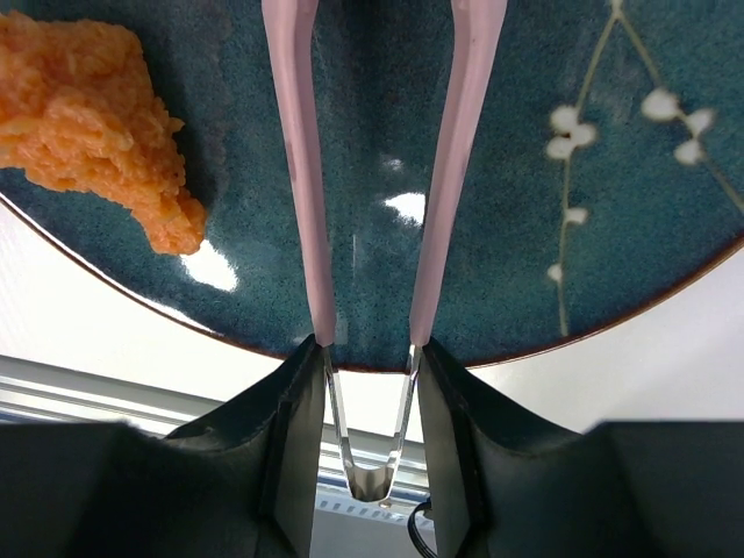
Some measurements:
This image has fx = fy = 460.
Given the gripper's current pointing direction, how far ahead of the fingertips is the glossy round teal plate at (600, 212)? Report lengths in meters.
0.017 meters
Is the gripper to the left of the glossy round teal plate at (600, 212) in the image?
yes
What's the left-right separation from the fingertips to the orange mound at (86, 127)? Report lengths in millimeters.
left 56 millimeters
